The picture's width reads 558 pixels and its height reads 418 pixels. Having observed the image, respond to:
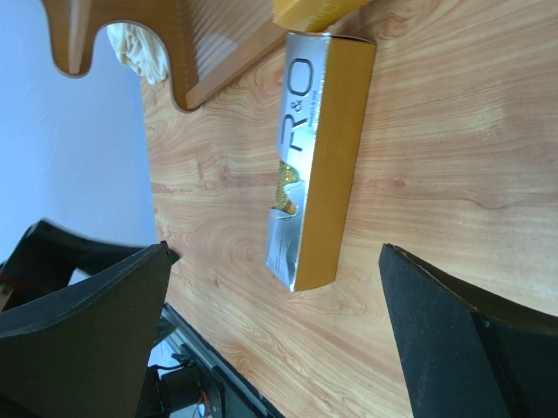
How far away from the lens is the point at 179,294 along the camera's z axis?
0.73 meters

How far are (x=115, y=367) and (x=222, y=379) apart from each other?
20.54 inches

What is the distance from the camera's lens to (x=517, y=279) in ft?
0.61

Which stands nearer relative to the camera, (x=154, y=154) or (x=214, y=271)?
(x=214, y=271)

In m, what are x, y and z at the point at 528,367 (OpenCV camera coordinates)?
(0.041, 0.026, 0.061)

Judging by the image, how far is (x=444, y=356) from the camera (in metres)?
0.09

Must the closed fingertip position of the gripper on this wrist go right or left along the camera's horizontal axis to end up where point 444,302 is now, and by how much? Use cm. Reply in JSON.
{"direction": "right", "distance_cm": 4.2}

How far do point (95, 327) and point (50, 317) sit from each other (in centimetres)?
1.4

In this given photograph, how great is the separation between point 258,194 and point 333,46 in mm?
207

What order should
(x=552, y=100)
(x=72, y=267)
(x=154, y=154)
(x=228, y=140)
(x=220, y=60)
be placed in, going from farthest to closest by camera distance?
1. (x=154, y=154)
2. (x=228, y=140)
3. (x=220, y=60)
4. (x=72, y=267)
5. (x=552, y=100)

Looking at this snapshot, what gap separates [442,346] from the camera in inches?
3.64

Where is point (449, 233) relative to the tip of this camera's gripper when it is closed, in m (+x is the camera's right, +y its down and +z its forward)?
(0.100, -0.003, 0.067)

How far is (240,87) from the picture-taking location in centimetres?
41.5

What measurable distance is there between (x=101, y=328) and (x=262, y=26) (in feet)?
0.97

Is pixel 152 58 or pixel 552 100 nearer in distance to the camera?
pixel 552 100

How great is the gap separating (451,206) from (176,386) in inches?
22.20

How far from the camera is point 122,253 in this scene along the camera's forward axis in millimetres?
329

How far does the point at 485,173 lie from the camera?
195mm

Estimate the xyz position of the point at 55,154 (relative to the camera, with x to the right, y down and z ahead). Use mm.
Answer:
(-470, -114, 776)

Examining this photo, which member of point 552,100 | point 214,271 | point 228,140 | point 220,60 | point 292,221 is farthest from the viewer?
point 214,271

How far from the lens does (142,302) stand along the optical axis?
0.391 ft

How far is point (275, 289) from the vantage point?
40.0 centimetres

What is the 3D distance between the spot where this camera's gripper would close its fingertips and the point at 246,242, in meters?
0.30

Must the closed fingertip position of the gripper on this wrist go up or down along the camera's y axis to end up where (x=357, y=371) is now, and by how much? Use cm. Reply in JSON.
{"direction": "down", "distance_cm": 11.4}

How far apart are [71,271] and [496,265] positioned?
0.32m

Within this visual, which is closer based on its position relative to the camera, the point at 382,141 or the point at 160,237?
the point at 382,141

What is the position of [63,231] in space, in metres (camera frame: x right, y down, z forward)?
(-0.191, 0.020, 0.327)
